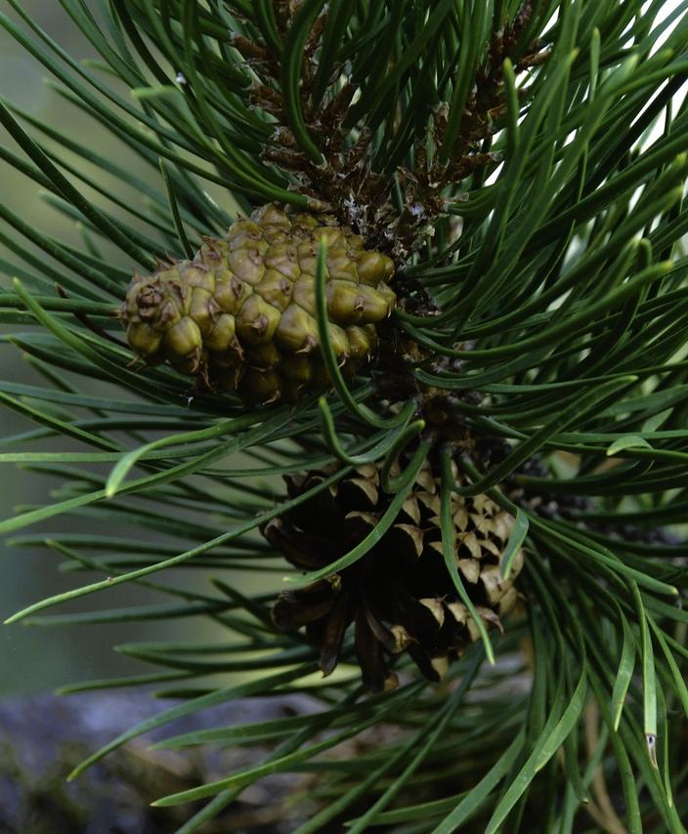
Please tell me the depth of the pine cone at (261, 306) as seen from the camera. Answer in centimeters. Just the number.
25.7
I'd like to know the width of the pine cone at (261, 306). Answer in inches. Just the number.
1.2
